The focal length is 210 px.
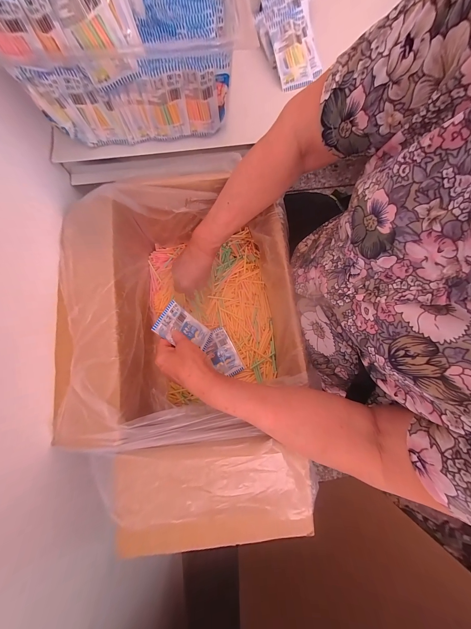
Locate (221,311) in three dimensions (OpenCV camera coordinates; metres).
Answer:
(-0.032, -0.006, 0.478)

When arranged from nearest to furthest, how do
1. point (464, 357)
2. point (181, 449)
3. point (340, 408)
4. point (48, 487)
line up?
point (464, 357), point (340, 408), point (181, 449), point (48, 487)

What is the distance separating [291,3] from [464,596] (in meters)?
1.19

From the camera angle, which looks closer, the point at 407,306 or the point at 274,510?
the point at 407,306

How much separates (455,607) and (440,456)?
542 millimetres

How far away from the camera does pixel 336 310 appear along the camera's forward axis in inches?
10.07

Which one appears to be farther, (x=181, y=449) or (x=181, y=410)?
(x=181, y=410)

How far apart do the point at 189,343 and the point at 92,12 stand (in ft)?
1.27

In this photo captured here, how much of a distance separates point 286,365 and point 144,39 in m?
0.51

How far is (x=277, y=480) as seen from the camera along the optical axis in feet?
0.87

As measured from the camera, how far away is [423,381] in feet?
0.55

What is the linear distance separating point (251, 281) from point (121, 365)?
0.30m

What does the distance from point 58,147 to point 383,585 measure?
3.341 feet

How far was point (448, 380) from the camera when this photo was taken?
6.18 inches

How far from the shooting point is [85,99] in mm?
308

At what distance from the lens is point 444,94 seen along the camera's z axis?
0.15 metres

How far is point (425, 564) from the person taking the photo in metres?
0.46

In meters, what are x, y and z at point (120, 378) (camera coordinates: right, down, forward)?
(-0.154, 0.085, 0.284)

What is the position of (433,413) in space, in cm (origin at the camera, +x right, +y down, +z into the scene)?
(16.2, 8.1, 17.4)

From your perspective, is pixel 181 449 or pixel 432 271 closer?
pixel 432 271

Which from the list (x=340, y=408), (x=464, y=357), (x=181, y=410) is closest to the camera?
(x=464, y=357)

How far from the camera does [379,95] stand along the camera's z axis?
18.1 centimetres

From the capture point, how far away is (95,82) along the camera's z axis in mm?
284
